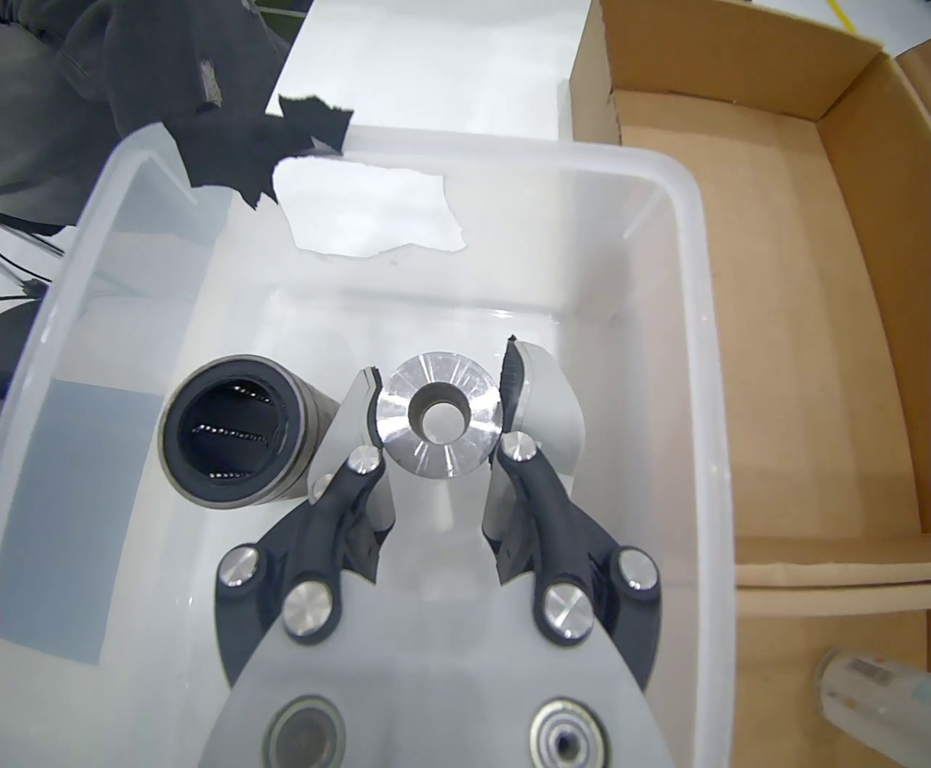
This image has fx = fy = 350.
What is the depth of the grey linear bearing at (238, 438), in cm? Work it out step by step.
Actual size ~ 5.1 cm
Opposite edges: (212, 508), (269, 359)
Size in the image = sqrt((269 - 212)**2 + (508 - 359)**2) = 160 px
Depth = focal length * actual size / size in the image = 350 * 5.1 / 160 = 11.2 cm
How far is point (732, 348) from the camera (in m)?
0.191
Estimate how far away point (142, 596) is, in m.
0.160
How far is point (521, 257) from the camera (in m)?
0.158
